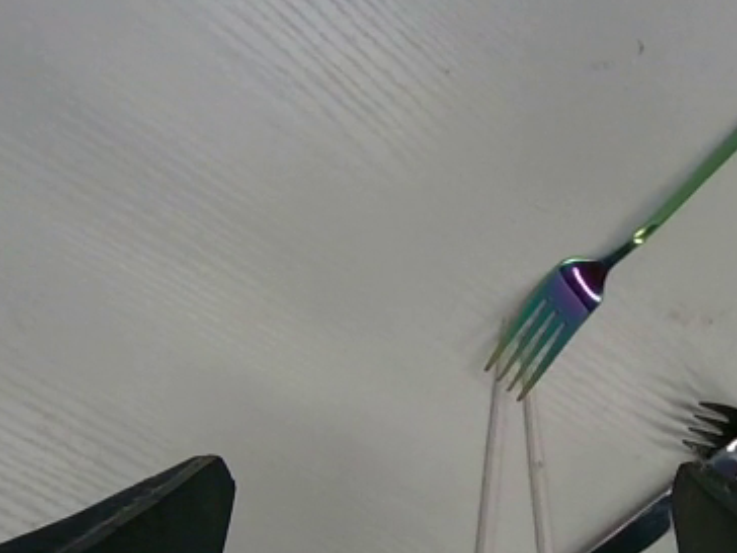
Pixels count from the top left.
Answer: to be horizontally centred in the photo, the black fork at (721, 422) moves left.
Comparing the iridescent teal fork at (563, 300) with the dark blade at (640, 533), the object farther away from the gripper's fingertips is the dark blade.
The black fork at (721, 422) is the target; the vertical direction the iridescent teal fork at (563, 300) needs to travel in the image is down.
